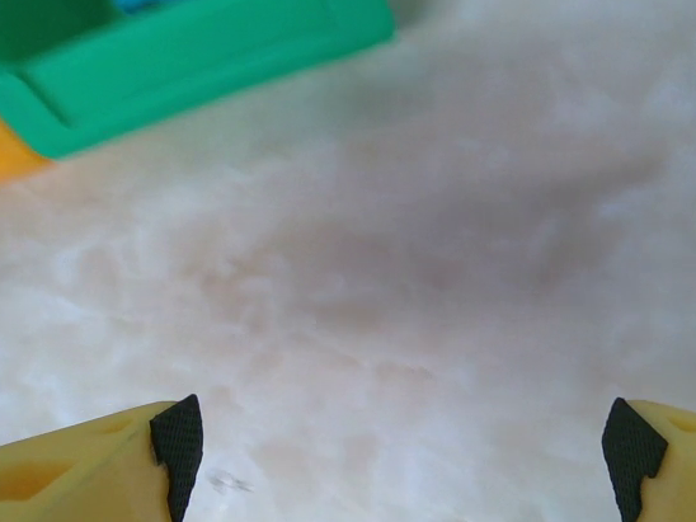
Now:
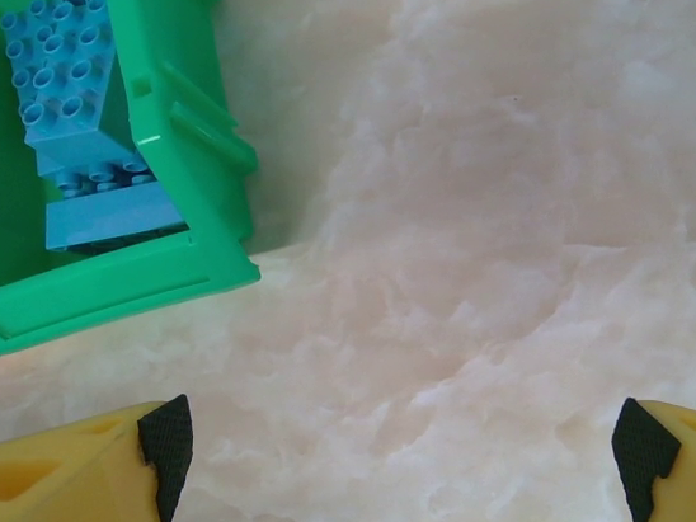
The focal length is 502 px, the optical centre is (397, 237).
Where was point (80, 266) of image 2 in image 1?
[163, 15]
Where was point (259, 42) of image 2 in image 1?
out of view
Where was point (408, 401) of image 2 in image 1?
[586, 219]
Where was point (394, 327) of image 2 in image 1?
[565, 124]
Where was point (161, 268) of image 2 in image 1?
[270, 17]
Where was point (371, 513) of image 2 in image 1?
[534, 363]
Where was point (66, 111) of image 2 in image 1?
out of view
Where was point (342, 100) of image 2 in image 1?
out of view
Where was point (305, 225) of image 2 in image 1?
[440, 5]
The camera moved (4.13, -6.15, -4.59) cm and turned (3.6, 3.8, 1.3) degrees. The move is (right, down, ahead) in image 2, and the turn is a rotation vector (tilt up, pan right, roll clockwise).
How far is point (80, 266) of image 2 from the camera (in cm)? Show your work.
Same point in image 1: (163, 15)
Lens distortion: small
Corrected for the turn = (163, 15) rotated by (-3.6, -3.8, -1.3) degrees = (123, 51)
Disparity in y = 51 − 266 = -215 px
Pixels from centre = 51 − 237 = -186 px
Depth = (focal length × move down − pixels from centre × move ahead) / disparity = (502 × (-6.15) − (-186) × (-4.59)) / (-215) = (-3087.3 − 853.74) / (-215) = -3941.04 / (-215) = 18.3 cm
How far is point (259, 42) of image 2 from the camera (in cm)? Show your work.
Same point in image 1: out of view, so can't triangulate
Estimated depth ≈ 23.5 cm
